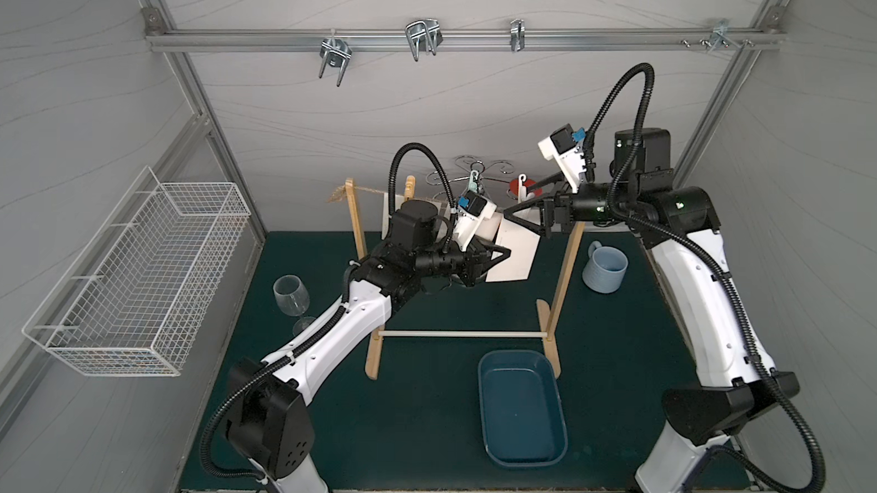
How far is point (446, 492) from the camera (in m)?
0.797
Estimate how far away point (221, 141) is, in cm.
99.1
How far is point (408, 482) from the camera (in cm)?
79.6
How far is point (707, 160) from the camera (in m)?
1.022
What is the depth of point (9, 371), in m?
0.517
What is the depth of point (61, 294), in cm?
59.7
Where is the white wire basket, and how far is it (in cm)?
(145, 302), 69.0 cm
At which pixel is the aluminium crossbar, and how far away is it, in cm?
(723, 37), 78.3 cm
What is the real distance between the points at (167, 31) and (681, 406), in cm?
108.8
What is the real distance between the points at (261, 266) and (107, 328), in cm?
53.3
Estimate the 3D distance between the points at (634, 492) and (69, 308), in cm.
91.4
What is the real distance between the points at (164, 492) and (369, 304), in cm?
66.7
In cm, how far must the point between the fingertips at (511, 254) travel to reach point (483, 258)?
9.8
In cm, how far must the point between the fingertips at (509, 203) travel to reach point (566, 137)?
14.0
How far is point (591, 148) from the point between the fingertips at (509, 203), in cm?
14.9
